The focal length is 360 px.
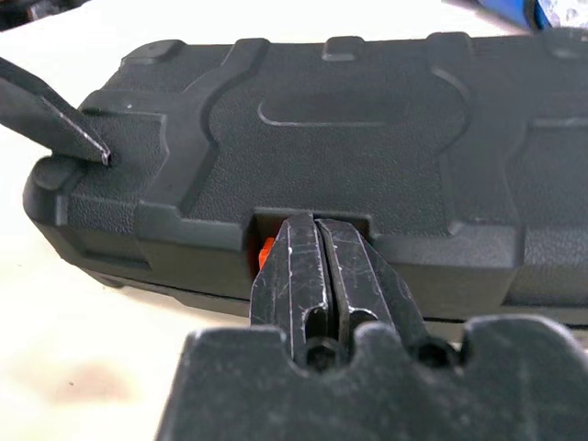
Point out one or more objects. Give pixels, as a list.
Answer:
- latch (264, 253)

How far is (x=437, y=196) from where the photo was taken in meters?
0.105

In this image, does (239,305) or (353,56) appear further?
(353,56)

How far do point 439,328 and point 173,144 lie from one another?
11.1 cm

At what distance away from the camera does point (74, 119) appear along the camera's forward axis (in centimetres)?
12.8

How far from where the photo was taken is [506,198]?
0.102 m

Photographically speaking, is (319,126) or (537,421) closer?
(537,421)

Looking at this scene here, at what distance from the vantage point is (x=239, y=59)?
0.173 m

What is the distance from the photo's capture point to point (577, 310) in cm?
10.1

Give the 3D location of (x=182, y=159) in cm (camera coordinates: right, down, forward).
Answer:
(-3.7, -2.1, 12.7)

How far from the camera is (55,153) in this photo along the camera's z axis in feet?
0.452

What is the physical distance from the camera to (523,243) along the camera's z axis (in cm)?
9.5

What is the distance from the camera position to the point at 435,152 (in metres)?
0.118

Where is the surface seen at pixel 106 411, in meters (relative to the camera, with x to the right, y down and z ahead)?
(-0.063, 0.066, 0.123)

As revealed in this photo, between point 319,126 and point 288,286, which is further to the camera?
point 319,126

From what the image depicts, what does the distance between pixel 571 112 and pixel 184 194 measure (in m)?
0.135

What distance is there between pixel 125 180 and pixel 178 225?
0.102 ft

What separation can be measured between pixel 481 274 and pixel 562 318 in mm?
33
